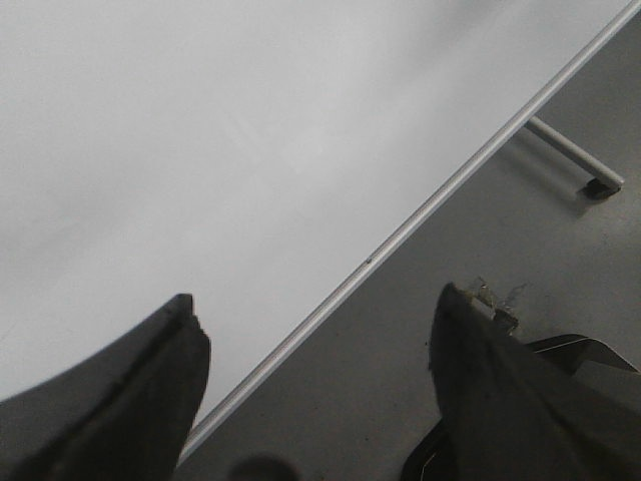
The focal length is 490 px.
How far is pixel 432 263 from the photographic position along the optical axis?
114.5cm

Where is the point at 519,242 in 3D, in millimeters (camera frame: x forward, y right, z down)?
(1151, 462, 55)

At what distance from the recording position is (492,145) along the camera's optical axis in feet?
1.55

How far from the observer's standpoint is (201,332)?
0.12 metres

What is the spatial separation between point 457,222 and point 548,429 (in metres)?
1.14

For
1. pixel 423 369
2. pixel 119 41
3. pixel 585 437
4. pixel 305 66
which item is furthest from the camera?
pixel 423 369

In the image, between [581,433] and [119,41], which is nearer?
[581,433]

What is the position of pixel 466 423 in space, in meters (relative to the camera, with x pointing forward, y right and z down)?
(0.102, 0.030, 0.042)

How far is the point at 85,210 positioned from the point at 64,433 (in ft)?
0.82

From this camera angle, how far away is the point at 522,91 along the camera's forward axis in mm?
474

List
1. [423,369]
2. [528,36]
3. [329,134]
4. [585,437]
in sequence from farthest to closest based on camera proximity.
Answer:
[423,369], [528,36], [329,134], [585,437]

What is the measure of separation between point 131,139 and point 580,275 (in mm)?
1089

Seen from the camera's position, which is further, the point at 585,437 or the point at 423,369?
the point at 423,369

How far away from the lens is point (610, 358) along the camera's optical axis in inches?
35.22

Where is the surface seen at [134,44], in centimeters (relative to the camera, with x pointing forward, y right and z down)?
(27.3, -10.3, -9.6)

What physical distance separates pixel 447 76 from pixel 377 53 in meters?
0.08

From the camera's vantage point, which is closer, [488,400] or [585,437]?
[585,437]

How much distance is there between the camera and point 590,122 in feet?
4.08

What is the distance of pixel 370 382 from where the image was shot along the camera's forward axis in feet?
3.48

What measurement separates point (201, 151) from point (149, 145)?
3.3 cm

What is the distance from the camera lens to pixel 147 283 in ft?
1.08

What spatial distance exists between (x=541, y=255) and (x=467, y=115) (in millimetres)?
807

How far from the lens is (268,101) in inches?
13.00
